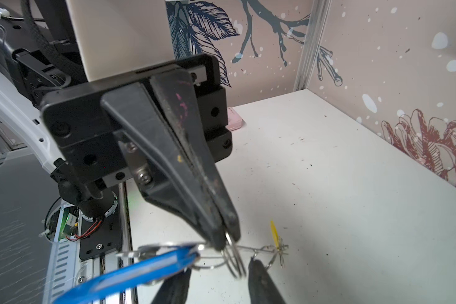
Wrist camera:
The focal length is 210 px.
<question>From fingertips to the yellow tag seen at (273, 231), what's the distance?</question>
<answer>34.5 centimetres</answer>
